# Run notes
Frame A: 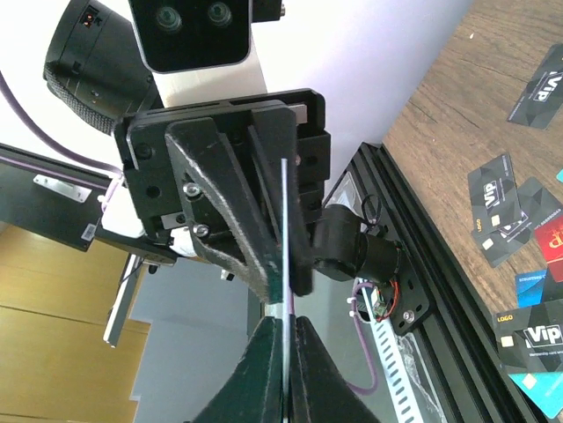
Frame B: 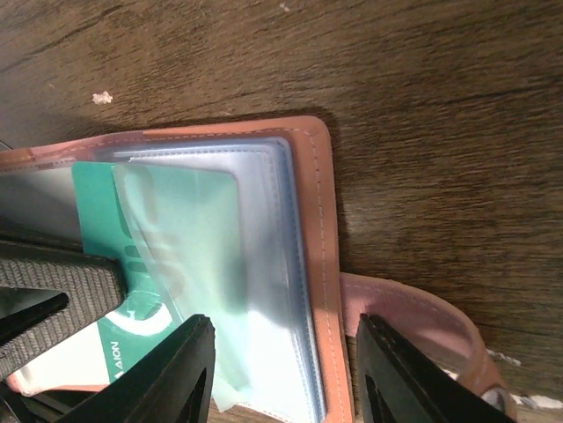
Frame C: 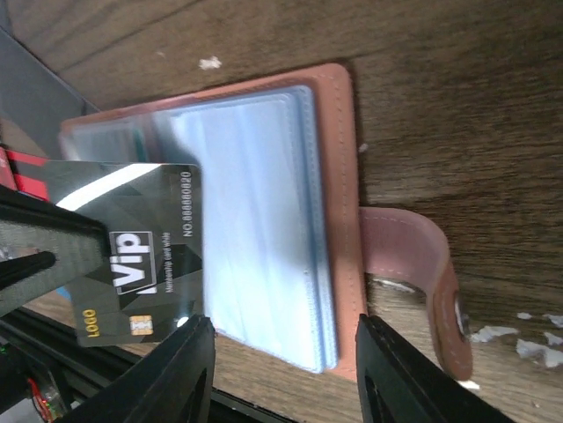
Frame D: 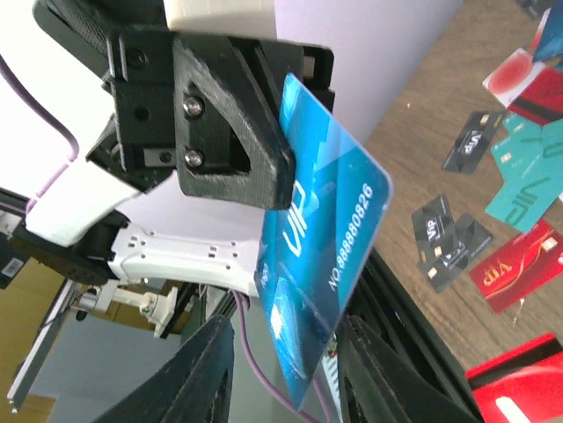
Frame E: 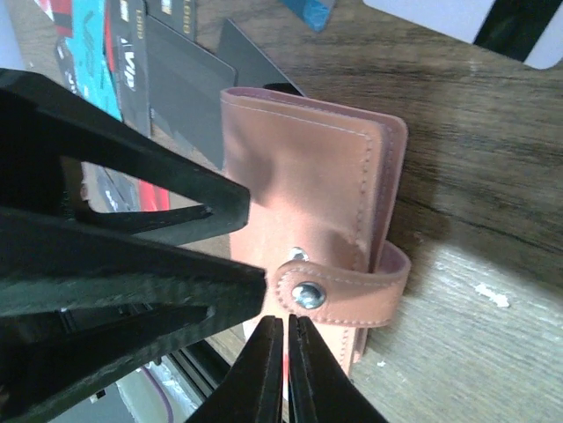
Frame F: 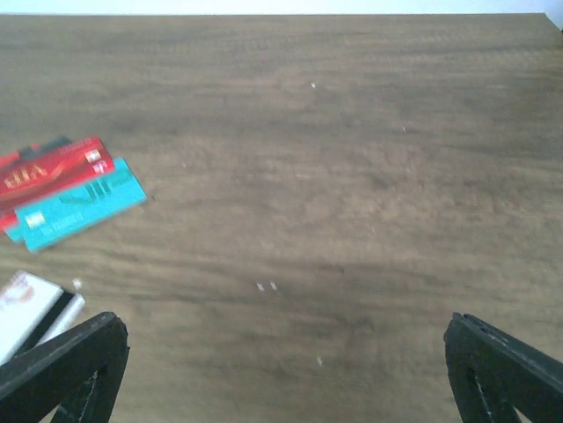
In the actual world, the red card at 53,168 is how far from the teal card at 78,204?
about 5.4 cm
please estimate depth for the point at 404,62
about 37.9 cm
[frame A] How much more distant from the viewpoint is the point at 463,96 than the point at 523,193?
about 12.5 cm
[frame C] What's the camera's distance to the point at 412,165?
about 9.1 cm
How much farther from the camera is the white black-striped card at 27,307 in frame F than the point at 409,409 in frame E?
7.6 cm
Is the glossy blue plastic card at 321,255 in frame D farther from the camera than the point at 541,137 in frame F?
no
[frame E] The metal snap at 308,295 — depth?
about 10.4 cm
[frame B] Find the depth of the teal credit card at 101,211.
about 10.9 cm
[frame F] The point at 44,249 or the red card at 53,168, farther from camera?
the red card at 53,168
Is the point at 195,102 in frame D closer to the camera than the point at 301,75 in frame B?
no
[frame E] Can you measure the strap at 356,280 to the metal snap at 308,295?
about 1.5 cm
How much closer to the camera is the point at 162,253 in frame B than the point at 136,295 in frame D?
125.0 cm
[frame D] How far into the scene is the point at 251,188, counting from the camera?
about 10.5 cm
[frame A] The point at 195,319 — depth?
about 361.0 cm
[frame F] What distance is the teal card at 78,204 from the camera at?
about 26.0 cm
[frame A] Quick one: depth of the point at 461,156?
about 43.7 cm
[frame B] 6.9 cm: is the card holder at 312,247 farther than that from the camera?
yes
